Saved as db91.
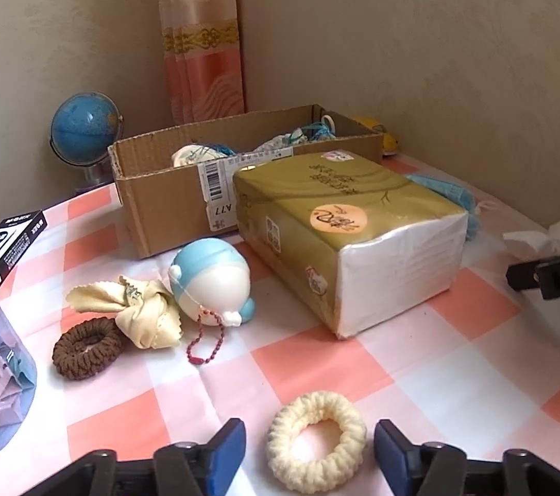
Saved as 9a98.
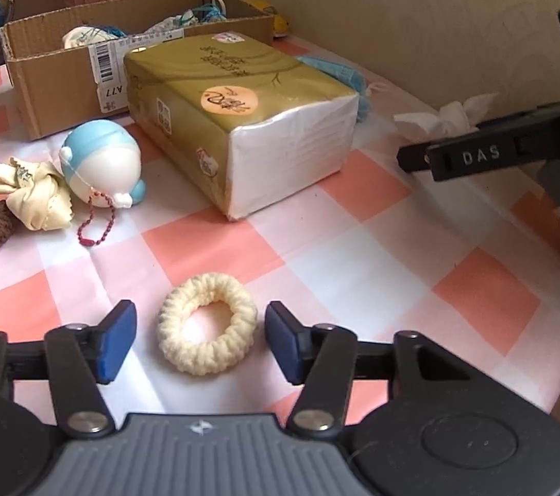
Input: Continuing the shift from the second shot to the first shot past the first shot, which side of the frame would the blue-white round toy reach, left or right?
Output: Right
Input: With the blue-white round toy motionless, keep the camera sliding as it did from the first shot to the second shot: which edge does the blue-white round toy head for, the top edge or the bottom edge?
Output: The top edge
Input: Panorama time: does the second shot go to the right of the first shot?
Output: Yes
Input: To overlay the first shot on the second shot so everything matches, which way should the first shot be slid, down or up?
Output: Up
